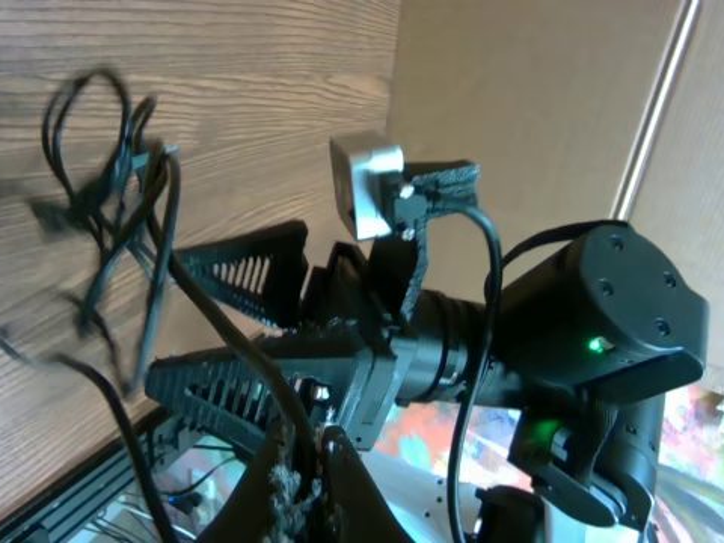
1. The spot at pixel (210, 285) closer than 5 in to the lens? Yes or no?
no
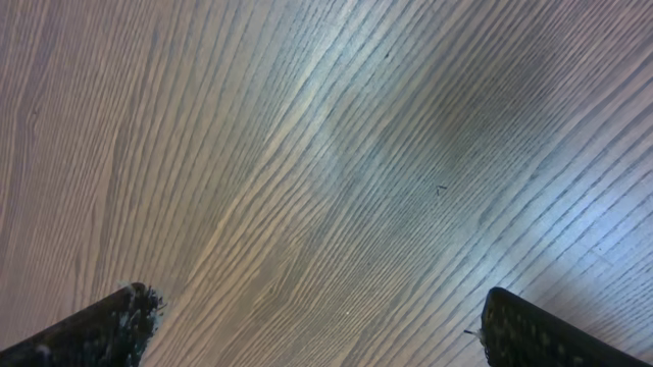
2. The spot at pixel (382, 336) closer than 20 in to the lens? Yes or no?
yes
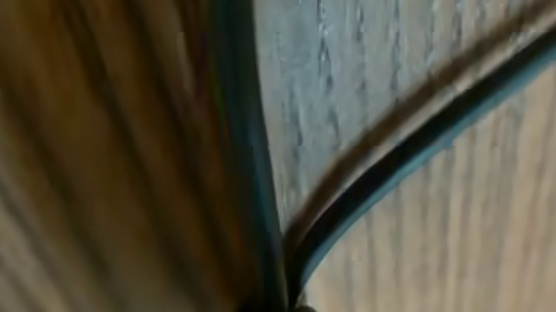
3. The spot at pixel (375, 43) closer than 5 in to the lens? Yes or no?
yes
